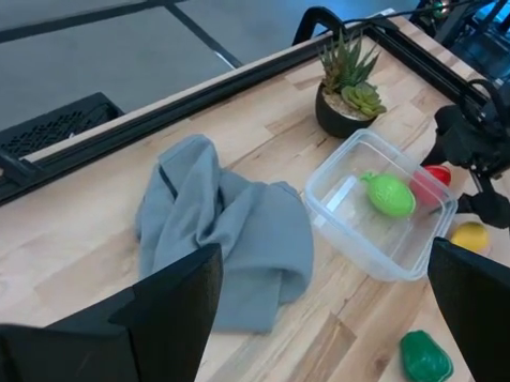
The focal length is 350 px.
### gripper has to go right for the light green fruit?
yes

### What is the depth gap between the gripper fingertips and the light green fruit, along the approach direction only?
approximately 344 mm

